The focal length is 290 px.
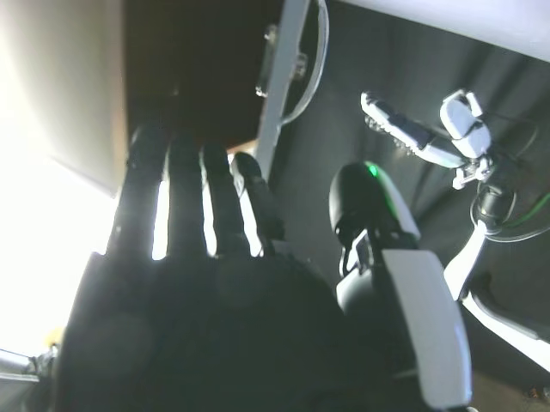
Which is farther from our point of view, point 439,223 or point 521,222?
point 439,223

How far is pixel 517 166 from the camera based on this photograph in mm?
442

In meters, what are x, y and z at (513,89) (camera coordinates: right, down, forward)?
(0.584, -0.349, 0.706)

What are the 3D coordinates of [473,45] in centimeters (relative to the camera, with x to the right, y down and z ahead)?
(48.5, -46.2, 70.9)

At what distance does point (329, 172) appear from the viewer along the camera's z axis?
1.04m

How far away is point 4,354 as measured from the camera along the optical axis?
0.974 ft

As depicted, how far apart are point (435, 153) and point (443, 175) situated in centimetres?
51.4

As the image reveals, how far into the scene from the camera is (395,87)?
2.725ft

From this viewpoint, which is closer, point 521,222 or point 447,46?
point 521,222

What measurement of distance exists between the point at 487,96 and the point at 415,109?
17.8 centimetres

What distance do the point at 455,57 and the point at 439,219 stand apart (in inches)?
18.21

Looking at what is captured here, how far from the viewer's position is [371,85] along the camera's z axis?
2.820 ft

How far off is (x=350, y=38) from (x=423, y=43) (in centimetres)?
20.6

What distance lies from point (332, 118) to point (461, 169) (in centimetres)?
58.4

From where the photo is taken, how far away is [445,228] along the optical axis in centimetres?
92.3

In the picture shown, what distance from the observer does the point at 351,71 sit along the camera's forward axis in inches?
34.26

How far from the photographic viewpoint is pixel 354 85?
2.892 feet

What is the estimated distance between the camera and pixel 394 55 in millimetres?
800

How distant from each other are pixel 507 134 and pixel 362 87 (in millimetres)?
420

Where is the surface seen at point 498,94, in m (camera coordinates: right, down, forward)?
(0.558, -0.343, 0.724)
